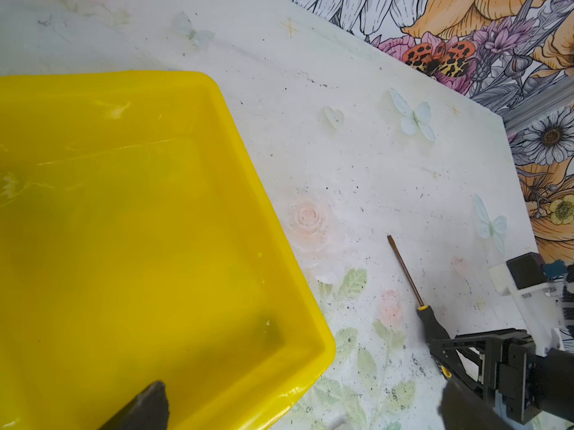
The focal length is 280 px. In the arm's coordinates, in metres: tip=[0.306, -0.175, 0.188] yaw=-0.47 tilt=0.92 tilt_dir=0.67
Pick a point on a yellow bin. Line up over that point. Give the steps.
Yellow bin: at (111, 215)
Where the gripper would land: (207, 370)
Error right in the picture ~ -0.087 m
Error up in the picture ~ 0.113 m
Picture right, in the arm's axes = (cos(yaw), sin(yaw)) = (cos(-0.47), sin(-0.47)) = (0.892, -0.453)
Picture up, in the arm's axes = (-sin(yaw), cos(yaw)) = (0.453, 0.892)
Move = error right * picture right + error up * picture up = -0.087 * (0.892, -0.453) + 0.113 * (0.453, 0.892) = (-0.026, 0.140) m
Target = tip + move = (0.306, -0.175) + (-0.026, 0.140) = (0.280, -0.035) m
Length of the move = sqrt((-0.026)**2 + 0.140**2) = 0.142 m
Lined up before the move (within 0.02 m)? 0.142 >= 0.02, so no
